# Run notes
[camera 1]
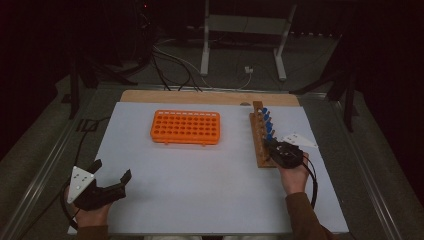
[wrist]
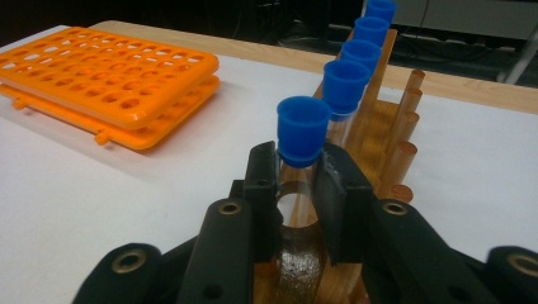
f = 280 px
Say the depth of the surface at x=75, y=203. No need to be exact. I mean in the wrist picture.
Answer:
9 in
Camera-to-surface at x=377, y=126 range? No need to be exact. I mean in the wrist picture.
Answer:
10 in
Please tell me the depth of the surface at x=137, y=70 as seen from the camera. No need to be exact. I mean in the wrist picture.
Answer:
11 in
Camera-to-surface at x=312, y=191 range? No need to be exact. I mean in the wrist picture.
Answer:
4 in
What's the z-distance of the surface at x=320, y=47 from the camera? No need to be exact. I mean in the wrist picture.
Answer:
73 in
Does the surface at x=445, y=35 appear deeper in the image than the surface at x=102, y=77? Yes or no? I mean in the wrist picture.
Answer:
Yes
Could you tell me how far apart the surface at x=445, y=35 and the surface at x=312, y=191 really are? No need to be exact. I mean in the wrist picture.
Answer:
85 in
